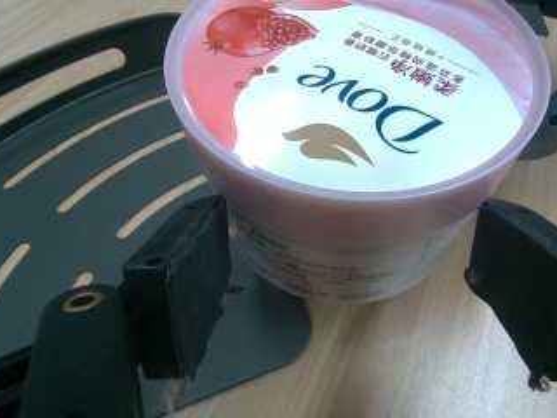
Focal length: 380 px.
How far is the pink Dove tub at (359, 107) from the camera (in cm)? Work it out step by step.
True size ≈ 6.2 cm
Edge pixels: (194, 150), (519, 150)
Size in pixels = 519 - 194 = 325 px
Depth = focal length * true size / size in pixels = 380 * 6.2 / 325 = 7.2 cm
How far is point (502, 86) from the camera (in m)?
0.077
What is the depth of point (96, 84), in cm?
24.5
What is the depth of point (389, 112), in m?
0.073
